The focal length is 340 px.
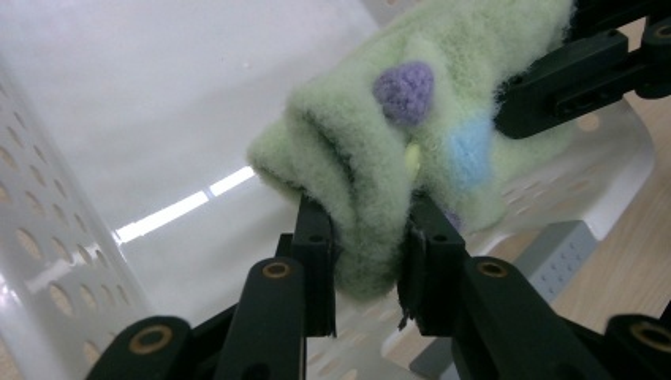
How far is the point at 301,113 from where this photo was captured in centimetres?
8.4

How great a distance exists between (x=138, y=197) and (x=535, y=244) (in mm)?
161

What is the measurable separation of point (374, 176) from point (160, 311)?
0.11 metres

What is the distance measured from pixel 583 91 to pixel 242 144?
140 millimetres

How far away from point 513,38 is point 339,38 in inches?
5.48

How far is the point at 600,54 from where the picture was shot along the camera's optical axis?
8.5cm

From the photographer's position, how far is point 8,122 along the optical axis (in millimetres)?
119

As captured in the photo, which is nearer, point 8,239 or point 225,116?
point 8,239

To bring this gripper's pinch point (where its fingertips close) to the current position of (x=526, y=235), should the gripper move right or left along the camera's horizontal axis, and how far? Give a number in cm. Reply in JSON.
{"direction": "right", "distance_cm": 5.8}

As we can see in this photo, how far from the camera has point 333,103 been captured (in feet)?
0.26

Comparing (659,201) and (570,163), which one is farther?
(659,201)

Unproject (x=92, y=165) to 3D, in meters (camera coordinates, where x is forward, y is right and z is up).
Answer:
(0.148, -0.106, 0.011)

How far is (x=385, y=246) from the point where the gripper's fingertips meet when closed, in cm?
2.7

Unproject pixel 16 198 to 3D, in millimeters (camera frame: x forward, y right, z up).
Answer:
(91, -86, -2)

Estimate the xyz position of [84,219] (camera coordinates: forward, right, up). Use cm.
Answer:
(13.4, -9.9, -1.1)

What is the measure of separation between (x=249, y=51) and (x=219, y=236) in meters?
0.10

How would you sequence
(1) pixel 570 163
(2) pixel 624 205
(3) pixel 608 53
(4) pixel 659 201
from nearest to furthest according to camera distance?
1. (3) pixel 608 53
2. (2) pixel 624 205
3. (1) pixel 570 163
4. (4) pixel 659 201

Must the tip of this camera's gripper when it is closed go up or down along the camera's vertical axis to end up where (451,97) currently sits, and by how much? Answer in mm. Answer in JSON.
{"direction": "up", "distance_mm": 31}

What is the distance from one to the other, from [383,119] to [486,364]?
0.06 metres

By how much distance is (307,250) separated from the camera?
0.07 metres

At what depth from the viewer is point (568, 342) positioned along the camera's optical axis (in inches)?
1.96

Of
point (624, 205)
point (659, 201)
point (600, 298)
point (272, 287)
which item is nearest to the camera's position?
point (272, 287)

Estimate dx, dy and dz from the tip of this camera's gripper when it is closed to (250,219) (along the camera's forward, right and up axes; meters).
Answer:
(0.051, -0.050, -0.006)

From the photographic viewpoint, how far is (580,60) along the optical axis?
0.281 feet

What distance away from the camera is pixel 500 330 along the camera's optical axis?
0.05 metres

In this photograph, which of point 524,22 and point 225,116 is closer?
point 524,22

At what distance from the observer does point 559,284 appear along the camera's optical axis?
107 millimetres
